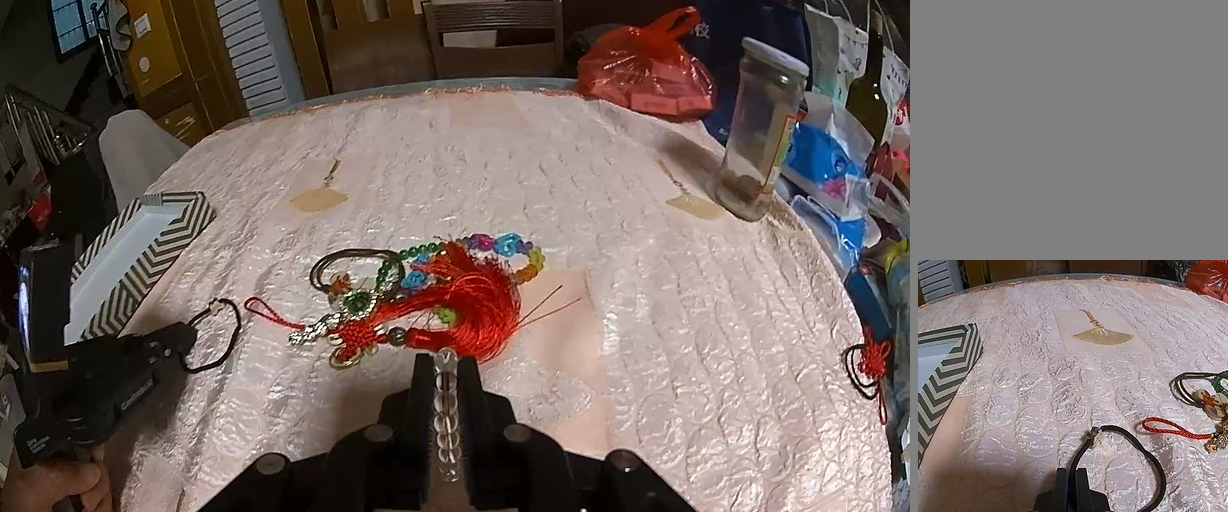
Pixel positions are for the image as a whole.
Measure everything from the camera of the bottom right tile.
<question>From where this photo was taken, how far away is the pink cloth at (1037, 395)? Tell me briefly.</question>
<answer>Maybe 17.6 cm.</answer>
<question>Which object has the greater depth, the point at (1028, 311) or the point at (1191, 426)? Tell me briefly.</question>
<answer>The point at (1028, 311) lies farther out.</answer>
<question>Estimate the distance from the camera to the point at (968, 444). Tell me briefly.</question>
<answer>Looks like 13.9 cm.</answer>
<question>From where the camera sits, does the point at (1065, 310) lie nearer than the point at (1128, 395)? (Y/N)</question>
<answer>N</answer>
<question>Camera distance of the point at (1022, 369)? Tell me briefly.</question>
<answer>20.5 cm or so.</answer>
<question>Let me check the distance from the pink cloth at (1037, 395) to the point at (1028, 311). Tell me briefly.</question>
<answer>I'd say 20.4 cm.</answer>
